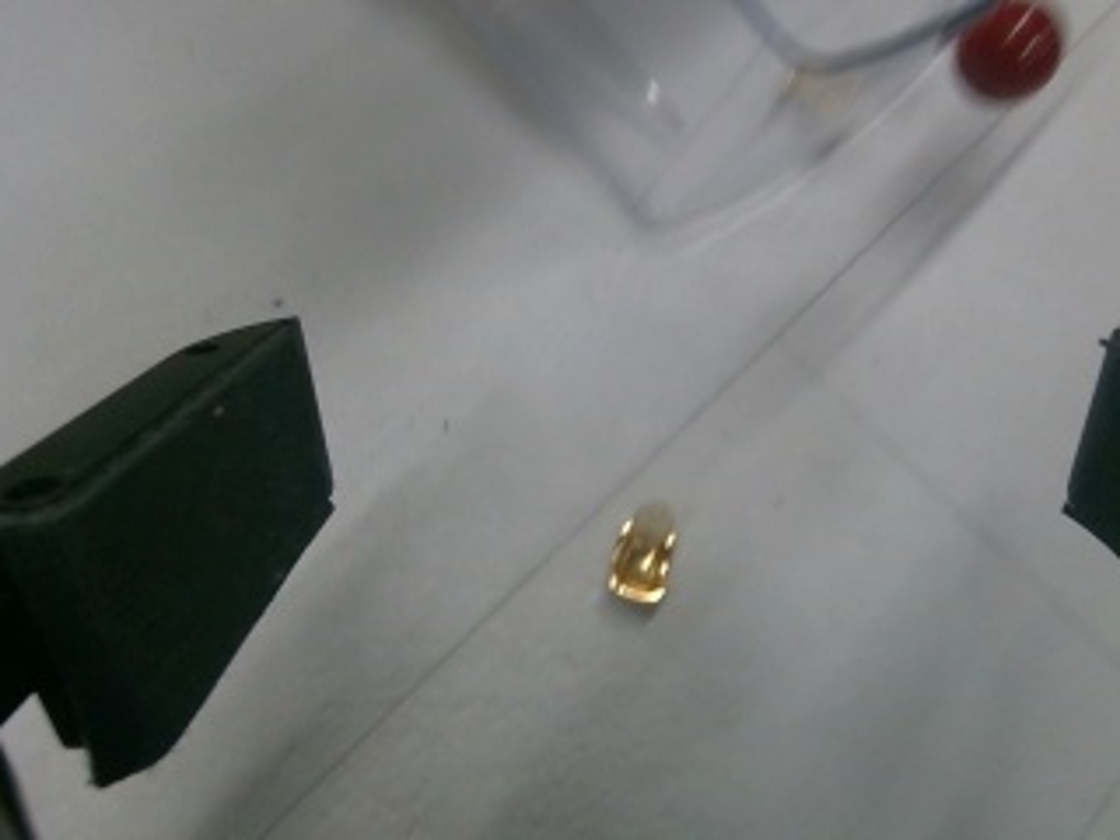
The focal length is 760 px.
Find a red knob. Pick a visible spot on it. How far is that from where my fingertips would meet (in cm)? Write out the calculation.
Where the fingertips would meet: at (681, 387), depth ≈ 10.8 cm
Red knob: at (1009, 50), depth ≈ 12.3 cm
Forward = object depth − fingertip depth = 12.3 − 10.8 = 1.5 cm
Right of the fingertips ≈ 5.4 cm
Down from the fingertips ≈ -5.6 cm
Distance = √(forward² + right² + down²) = √(1.5² + 5.4² + (-5.6)²) = 7.9 cm
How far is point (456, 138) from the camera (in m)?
0.143
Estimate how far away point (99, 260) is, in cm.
12.8
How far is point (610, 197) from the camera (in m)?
0.143
